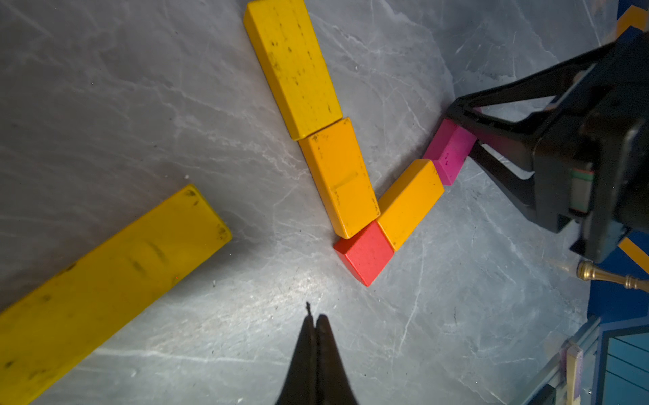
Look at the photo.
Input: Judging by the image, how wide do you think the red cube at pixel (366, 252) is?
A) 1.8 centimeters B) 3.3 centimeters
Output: B
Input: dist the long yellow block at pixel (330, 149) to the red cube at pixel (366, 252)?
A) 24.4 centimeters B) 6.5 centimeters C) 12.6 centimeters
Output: B
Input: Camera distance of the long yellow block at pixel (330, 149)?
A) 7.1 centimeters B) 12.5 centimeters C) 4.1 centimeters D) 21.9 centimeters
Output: B
